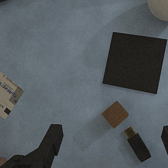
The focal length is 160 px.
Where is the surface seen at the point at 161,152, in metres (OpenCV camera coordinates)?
(0.099, 0.089, 0.192)

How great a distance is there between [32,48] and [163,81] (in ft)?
0.66

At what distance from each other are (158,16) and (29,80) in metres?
0.20

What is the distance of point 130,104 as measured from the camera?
0.684ft

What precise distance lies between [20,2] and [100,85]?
19.0cm

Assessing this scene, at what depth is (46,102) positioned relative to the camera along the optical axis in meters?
0.25

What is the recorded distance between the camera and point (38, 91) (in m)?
0.25

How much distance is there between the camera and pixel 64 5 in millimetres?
249

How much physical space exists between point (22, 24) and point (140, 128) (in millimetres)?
240

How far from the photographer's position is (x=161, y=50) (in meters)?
0.20

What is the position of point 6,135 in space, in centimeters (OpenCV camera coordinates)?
(-11.6, 7.8, 26.3)

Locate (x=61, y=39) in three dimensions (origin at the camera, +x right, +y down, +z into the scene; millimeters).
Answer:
(-34, -67, 247)

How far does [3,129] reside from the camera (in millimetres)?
265

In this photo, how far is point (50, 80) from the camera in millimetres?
247

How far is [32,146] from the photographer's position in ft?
0.81

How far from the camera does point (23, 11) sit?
10.65 inches

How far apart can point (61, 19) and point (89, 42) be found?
0.06 metres
